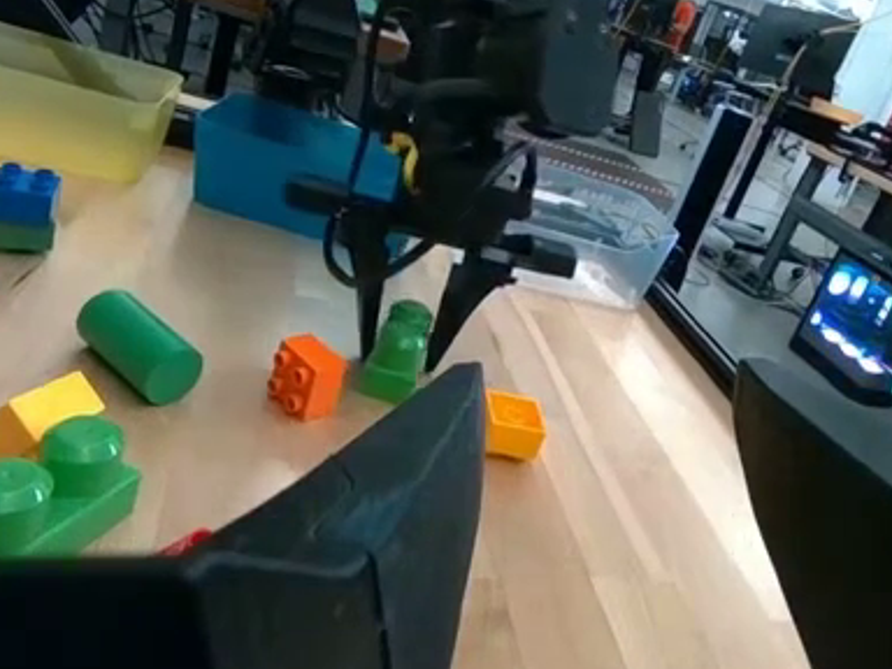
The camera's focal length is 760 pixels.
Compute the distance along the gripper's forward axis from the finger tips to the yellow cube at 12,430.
14.0 cm
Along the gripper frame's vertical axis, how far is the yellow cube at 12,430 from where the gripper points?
down 9.7 cm
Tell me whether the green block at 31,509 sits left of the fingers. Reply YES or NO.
YES
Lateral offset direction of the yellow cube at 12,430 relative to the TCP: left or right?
left
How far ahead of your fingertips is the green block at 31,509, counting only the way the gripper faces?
10.2 cm
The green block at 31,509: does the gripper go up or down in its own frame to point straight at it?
down
